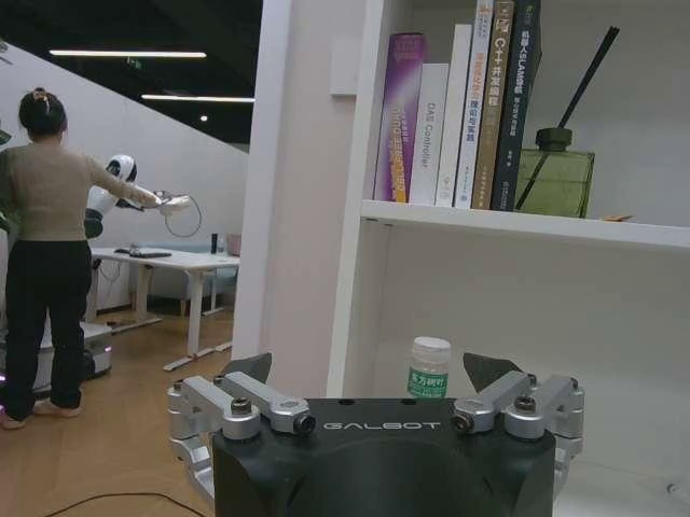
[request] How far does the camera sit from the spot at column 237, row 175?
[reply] 6.02 meters
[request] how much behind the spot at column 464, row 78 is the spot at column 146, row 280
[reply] 3.33 meters
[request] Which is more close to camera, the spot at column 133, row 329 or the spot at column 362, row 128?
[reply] the spot at column 362, row 128
